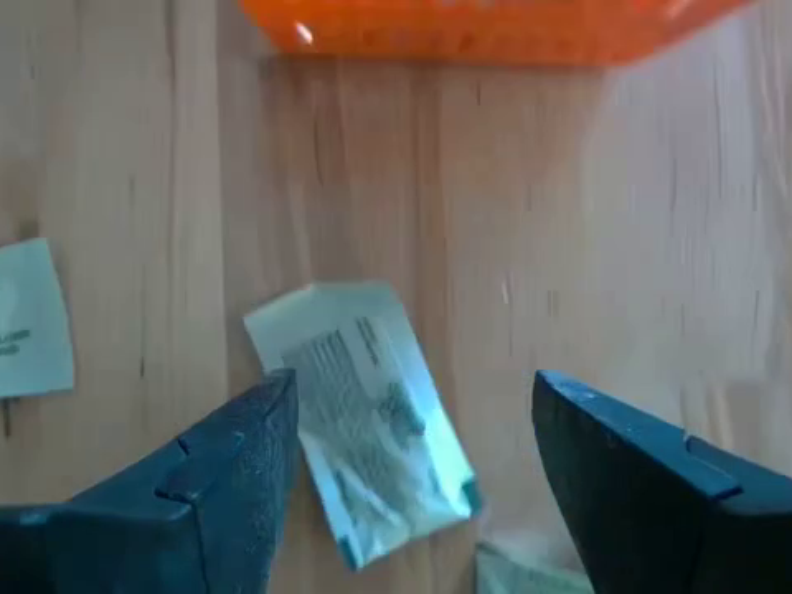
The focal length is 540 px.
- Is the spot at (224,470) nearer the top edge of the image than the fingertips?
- No.
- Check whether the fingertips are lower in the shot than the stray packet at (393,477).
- No.
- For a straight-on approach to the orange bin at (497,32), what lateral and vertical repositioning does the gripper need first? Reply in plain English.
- 1.6 centimeters to the right and 6.9 centimeters up.
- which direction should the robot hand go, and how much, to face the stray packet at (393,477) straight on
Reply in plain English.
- The offset is 0.6 centimeters to the left and 2.4 centimeters down.
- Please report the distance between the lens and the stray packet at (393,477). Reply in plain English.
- Depth: 12.0 centimeters.
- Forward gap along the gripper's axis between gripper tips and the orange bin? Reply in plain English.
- Approx. 3.0 centimeters.
